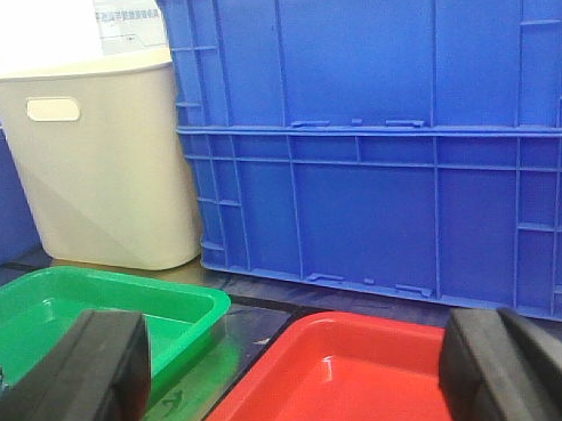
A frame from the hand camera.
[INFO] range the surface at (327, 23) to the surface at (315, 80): 0.05 m.
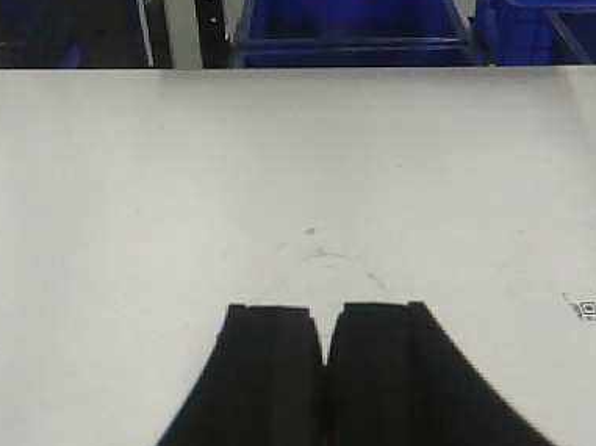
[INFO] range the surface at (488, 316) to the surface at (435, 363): 0.33 m.
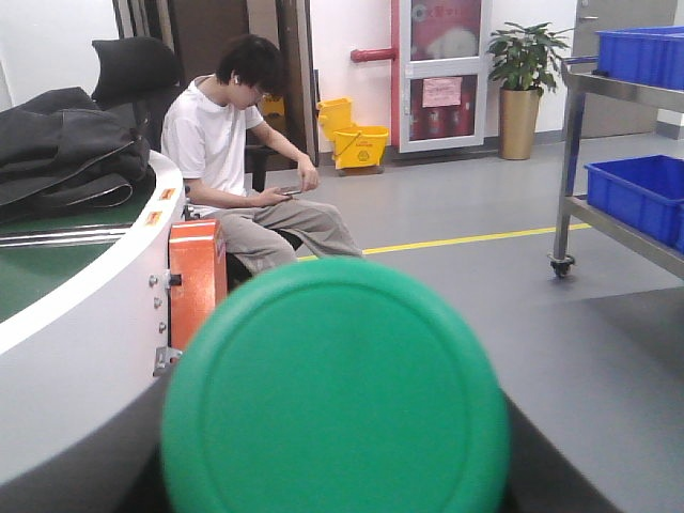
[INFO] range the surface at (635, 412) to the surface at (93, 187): 1.66 m.
